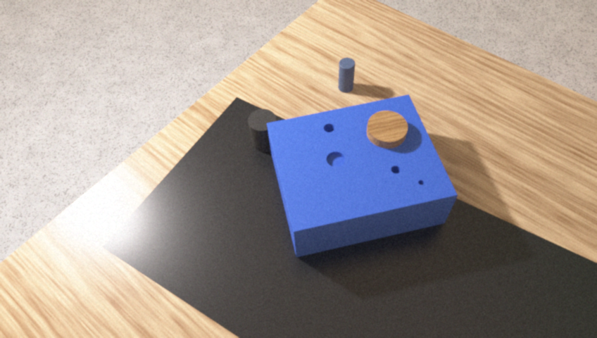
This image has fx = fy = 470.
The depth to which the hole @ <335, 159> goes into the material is 0.2 inches.
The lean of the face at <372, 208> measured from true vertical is 90 deg.
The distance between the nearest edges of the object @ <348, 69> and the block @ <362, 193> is 2.7 inches.
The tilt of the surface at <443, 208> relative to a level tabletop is 90 deg.
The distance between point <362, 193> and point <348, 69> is 7.0 inches.
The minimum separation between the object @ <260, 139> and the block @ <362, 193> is 0.2 inches.
